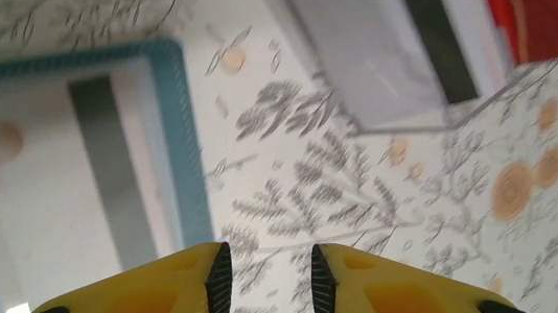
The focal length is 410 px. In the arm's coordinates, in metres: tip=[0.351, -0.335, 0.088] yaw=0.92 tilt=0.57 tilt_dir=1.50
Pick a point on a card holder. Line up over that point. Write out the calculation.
Card holder: pixel (175, 133)
Spot straight below the gripper: (189, 183)
Gap right in the picture ≈ -0.004 m
Gap up in the picture ≈ 0.020 m
Picture right, in the arm's axes = (cos(yaw), sin(yaw)) = (cos(0.92), sin(0.92)) = (0.606, 0.796)
Picture up, in the arm's axes = (-sin(yaw), cos(yaw)) = (-0.796, 0.606)
Move = gap right × picture right + gap up × picture up = -0.004 × (0.606, 0.796) + 0.020 × (-0.796, 0.606) = (-0.018, 0.009) m
Target = tip + move = (0.351, -0.335) + (-0.018, 0.009) = (0.333, -0.326) m
Length of the move = √((-0.018)² + 0.009²) = 0.02012 m
Already lined up (within 0.02 m)? 0.02012 ≥ 0.02, so no
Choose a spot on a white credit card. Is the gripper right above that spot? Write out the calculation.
White credit card: pixel (44, 195)
Spot straight below the gripper: (189, 183)
Gap right in the picture ≈ -0.047 m
Gap up in the picture ≈ 0.006 m (as if seen from straight overhead; perspective puts the point's pixel below the landing spot)
Picture right, in the arm's axes = (cos(yaw), sin(yaw)) = (cos(0.92), sin(0.92)) = (0.606, 0.796)
Picture up, in the arm's axes = (-sin(yaw), cos(yaw)) = (-0.796, 0.606)
Move = gap right × picture right + gap up × picture up = -0.047 × (0.606, 0.796) + 0.006 × (-0.796, 0.606) = (-0.033, -0.034) m
Target = tip + move = (0.351, -0.335) + (-0.033, -0.034) = (0.318, -0.369) m
Length of the move = √((-0.033)² + (-0.034)²) = 0.047 m
Lined up (within 0.02 m)? 0.047 ≥ 0.02, so no
